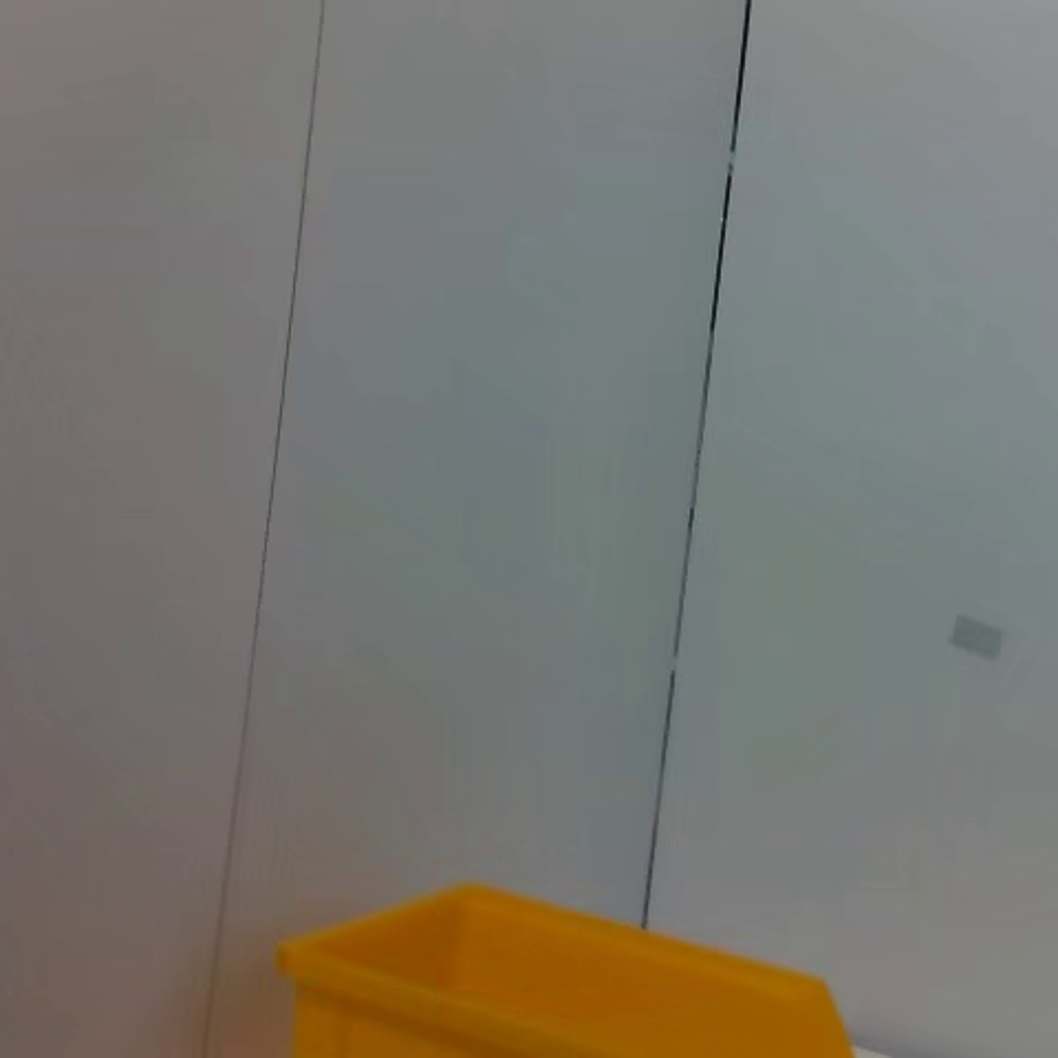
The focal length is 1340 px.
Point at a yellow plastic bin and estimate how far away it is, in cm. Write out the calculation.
Position in the image: (554, 990)
Endpoints: (281, 972), (794, 972)
Size in the image = 794 − 281 = 513 px
Real size ≈ 21.2 cm
Depth = focal length × real size ÷ size in the image = 1340 × 21.2 ÷ 513 = 55.4 cm
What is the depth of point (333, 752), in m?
0.63
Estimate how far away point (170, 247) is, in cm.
52.2
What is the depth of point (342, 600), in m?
0.63
